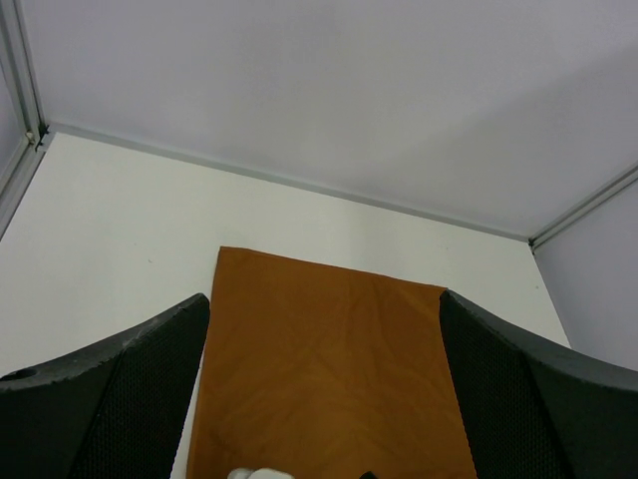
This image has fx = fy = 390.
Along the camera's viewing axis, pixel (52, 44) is 56.0 centimetres out.
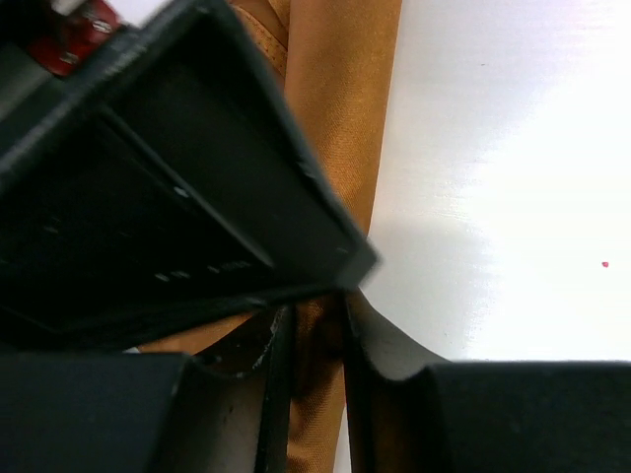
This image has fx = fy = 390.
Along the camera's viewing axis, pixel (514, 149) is 13.4 centimetres out.
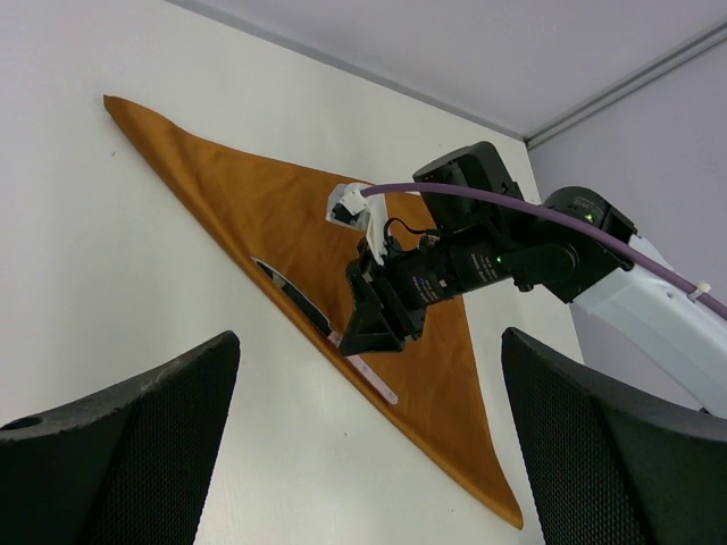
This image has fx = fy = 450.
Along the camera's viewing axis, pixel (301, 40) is 60.8 centimetres out.
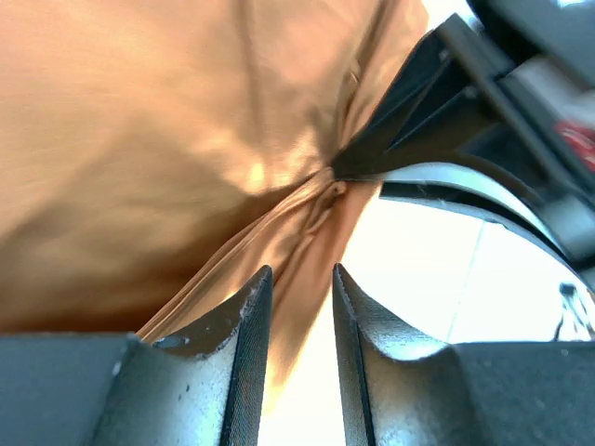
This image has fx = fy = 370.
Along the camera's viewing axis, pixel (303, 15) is 16.6 centimetres out.
